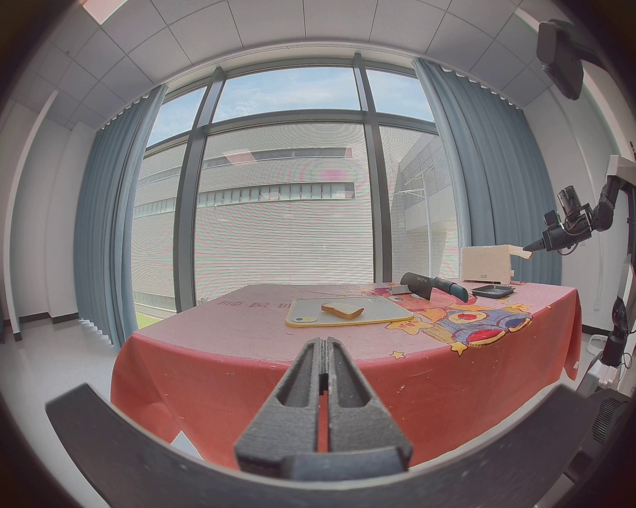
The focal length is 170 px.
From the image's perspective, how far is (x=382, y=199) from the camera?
3.526ft

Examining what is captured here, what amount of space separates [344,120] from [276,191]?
79.5 cm

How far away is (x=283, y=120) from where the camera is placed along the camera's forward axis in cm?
115.8

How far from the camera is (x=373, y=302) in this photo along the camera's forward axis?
0.441m

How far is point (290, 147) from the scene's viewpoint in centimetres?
118.7

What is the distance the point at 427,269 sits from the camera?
112.0cm

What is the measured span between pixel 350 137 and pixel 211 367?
1.488 meters

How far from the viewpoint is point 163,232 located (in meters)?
1.183

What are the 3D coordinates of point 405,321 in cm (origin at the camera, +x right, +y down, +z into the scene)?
(16.9, 13.2, 29.9)

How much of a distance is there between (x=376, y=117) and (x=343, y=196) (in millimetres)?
727

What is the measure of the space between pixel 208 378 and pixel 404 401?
0.252 meters

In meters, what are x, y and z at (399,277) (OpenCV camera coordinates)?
(0.561, 0.166, 1.120)

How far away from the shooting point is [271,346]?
22.9 cm

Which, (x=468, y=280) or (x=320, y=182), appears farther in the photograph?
(x=320, y=182)

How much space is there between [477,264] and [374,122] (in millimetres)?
1188

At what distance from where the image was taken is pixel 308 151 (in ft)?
3.875

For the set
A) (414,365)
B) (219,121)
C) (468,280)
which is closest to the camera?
(414,365)

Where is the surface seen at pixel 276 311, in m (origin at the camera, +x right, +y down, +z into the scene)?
(-0.098, 0.137, 0.393)

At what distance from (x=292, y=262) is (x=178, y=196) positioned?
40.63 inches

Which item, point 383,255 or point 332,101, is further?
point 332,101

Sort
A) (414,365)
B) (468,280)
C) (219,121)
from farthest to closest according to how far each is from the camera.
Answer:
(219,121), (468,280), (414,365)

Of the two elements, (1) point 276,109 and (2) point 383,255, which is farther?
(1) point 276,109

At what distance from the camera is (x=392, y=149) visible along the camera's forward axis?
1.142 m
